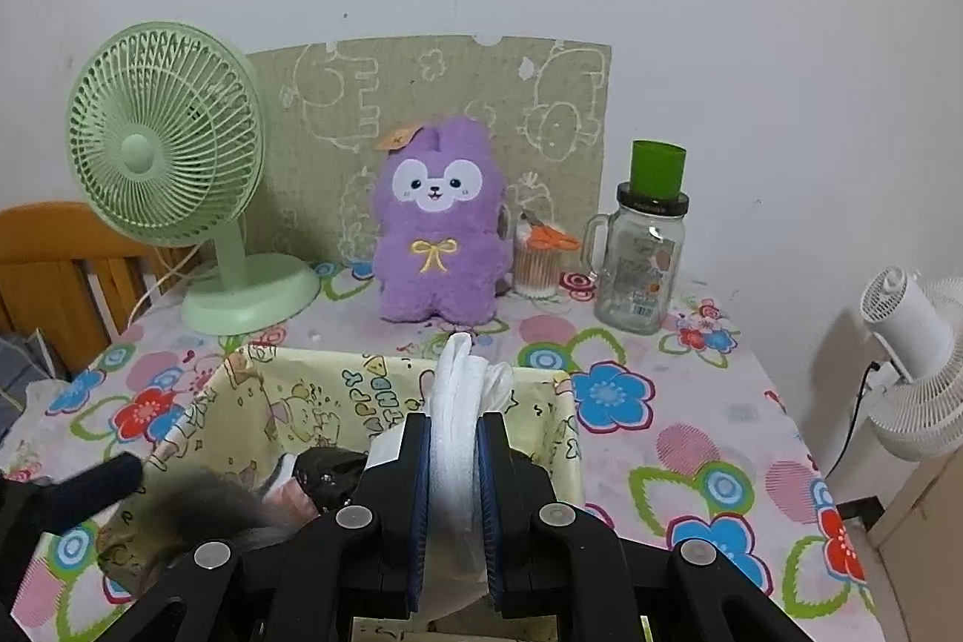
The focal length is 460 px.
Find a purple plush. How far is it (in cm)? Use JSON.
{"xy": [437, 227], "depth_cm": 43.3}
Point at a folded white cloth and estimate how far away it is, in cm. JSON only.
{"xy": [459, 434], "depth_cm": 11.4}
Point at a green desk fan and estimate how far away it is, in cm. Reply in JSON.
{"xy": [173, 160], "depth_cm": 31.3}
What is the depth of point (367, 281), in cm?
54.7
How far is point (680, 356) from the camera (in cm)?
40.4
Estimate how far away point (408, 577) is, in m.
0.069
